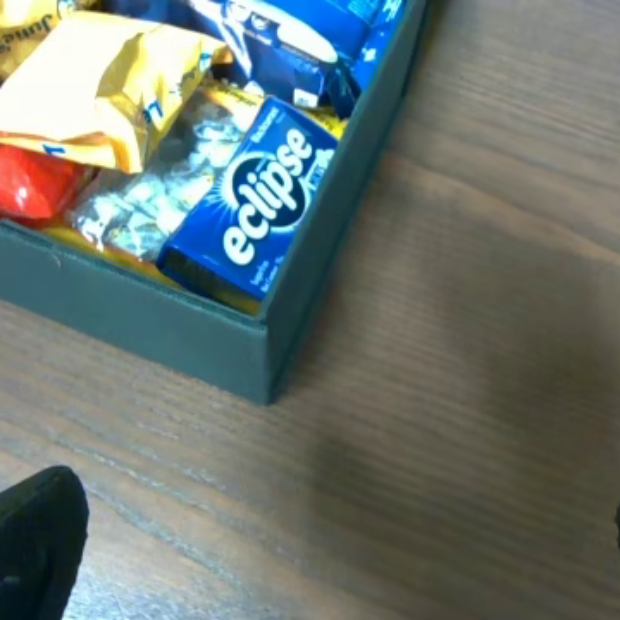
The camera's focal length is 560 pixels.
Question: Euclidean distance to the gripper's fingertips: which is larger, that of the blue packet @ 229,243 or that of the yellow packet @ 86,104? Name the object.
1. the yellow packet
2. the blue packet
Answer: 1.

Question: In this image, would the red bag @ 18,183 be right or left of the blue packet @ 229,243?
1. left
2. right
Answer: 1.

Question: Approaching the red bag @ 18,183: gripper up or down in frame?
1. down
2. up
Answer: 2.

